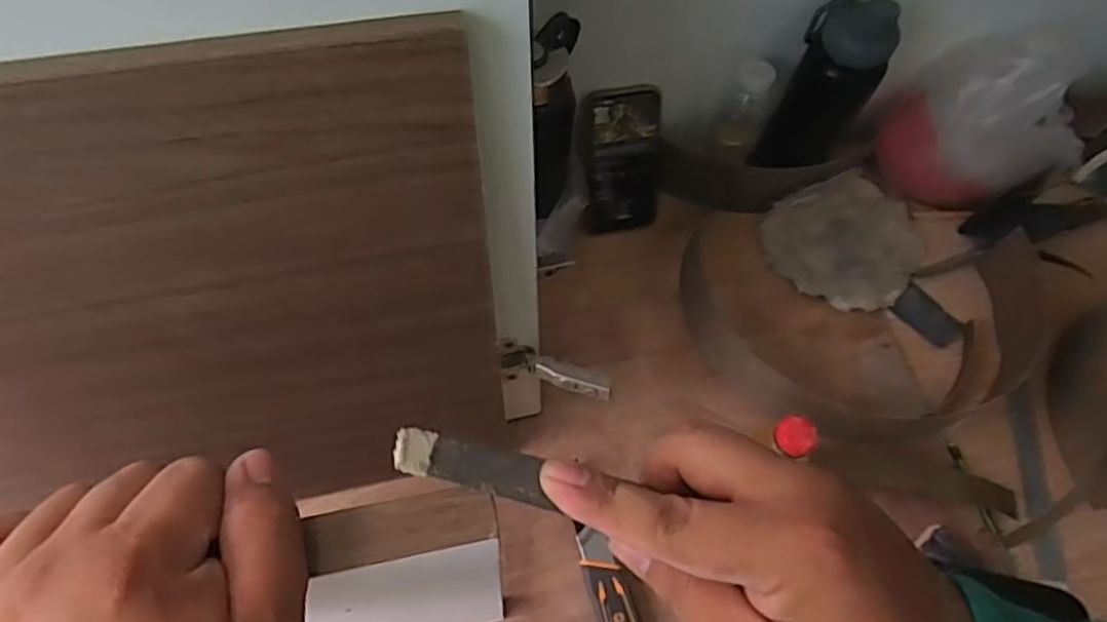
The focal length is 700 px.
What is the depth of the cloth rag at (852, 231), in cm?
83.4
